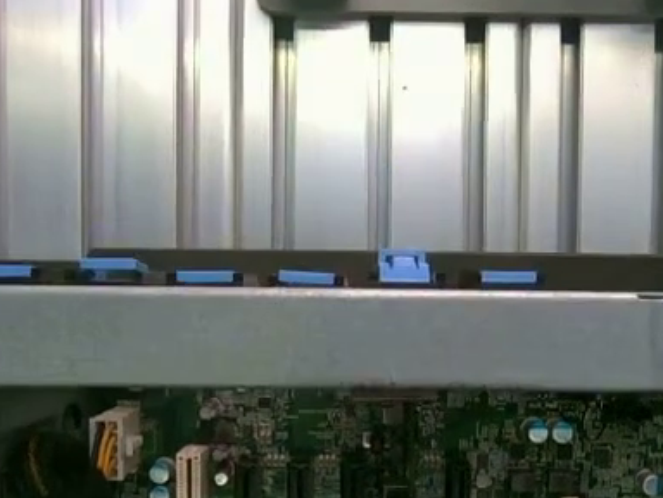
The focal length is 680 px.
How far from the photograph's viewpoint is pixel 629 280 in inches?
10.29

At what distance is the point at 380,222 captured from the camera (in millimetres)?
286

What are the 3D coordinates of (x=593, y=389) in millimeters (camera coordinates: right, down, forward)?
(45, 24, 111)

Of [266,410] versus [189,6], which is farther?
[189,6]

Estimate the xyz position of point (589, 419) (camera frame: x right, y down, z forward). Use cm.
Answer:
(10.1, 6.7, 25.5)

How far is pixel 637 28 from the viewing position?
28.6cm

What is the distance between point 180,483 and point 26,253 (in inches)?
4.64

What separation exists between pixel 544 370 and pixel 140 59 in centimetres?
23.8

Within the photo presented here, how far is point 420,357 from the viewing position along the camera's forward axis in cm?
11.3

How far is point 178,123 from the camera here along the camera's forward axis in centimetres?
29.3

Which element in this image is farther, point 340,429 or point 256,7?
point 256,7

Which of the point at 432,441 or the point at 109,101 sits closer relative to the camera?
the point at 432,441

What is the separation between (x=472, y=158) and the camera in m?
0.286

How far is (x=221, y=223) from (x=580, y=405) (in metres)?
0.163

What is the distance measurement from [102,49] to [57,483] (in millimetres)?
178

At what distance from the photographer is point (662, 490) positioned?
24.8 centimetres

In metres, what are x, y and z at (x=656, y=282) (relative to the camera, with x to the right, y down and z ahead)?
(0.129, 0.013, 0.260)

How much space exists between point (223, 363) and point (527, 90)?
8.54 inches

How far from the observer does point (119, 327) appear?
11.6 centimetres

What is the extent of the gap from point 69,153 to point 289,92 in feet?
0.309

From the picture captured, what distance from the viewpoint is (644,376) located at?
0.364 feet
